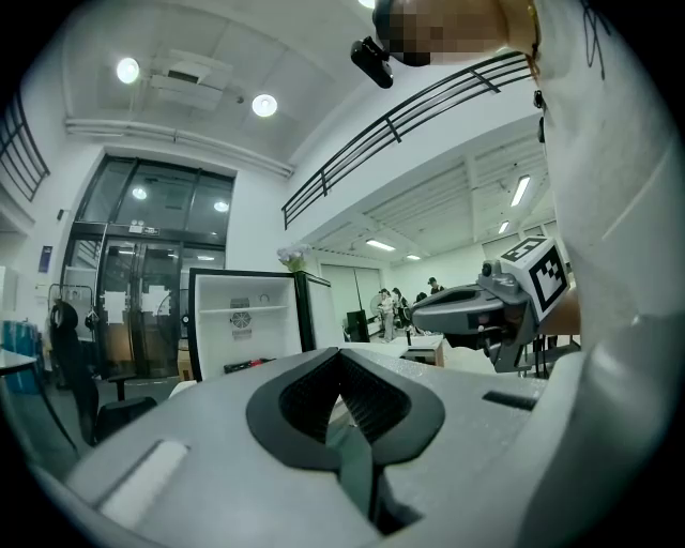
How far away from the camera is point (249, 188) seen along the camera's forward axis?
10.877 feet

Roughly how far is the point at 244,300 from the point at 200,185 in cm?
401.7

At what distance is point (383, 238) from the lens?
3.945 metres

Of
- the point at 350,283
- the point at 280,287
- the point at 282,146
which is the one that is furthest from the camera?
the point at 350,283

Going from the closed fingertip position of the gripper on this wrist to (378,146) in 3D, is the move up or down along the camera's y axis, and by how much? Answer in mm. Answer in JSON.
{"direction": "up", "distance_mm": 1959}

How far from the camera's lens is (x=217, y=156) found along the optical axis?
9.108ft

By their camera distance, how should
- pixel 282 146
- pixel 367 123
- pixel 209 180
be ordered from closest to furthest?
pixel 367 123 → pixel 209 180 → pixel 282 146

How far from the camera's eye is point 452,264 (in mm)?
5305

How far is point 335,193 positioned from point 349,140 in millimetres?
1127

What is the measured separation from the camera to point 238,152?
2.965 m

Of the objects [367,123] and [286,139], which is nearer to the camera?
[367,123]

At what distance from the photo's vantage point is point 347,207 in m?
2.360

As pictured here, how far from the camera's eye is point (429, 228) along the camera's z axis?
3.735 m

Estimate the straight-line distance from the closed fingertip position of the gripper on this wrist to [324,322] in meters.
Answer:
0.716

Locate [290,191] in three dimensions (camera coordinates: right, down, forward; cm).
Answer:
(-131.4, -210.2, 382.5)

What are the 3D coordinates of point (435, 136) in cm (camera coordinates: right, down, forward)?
(111.2, -161.5, 141.9)

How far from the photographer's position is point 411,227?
11.868 ft

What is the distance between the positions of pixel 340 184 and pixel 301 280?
2403mm

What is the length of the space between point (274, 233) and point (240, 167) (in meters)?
1.968

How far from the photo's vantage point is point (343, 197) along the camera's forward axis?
2455 mm

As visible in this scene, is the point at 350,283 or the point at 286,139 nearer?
the point at 286,139

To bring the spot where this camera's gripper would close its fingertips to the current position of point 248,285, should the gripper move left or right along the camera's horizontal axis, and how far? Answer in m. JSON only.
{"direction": "left", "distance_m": 0.415}

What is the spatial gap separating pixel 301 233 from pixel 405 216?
7.118 feet

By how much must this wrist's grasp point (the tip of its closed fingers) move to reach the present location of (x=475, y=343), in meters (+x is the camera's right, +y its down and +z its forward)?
(0.158, 0.034, 0.046)

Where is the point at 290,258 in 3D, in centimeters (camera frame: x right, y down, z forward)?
(-21.1, -5.7, 65.2)

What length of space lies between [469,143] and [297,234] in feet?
10.432

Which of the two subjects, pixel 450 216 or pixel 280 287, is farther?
pixel 450 216
